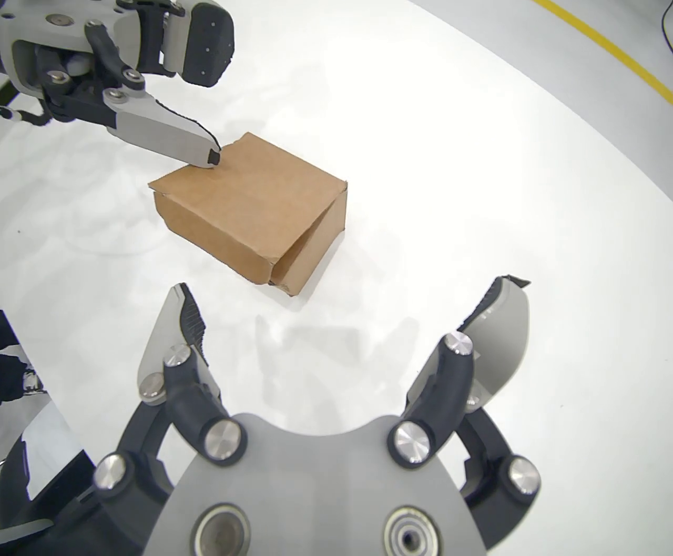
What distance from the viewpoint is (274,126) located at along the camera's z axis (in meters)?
0.258

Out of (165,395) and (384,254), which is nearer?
(165,395)

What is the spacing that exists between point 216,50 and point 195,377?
9.05 inches

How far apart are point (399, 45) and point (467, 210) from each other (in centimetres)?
20.4

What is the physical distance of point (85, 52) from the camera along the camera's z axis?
0.108m

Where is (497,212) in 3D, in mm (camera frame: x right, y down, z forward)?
(165, -52, 228)

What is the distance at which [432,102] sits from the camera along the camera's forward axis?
250 millimetres

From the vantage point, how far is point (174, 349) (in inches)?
3.30

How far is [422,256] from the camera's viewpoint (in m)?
0.226

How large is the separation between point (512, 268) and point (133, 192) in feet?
1.250

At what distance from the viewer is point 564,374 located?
0.201 meters

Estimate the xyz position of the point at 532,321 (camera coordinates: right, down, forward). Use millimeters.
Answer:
(187, 47, 210)

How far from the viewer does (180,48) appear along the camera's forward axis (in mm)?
169

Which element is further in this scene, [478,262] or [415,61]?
[415,61]

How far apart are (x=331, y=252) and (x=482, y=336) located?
16.7 cm

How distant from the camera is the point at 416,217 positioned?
0.232 meters

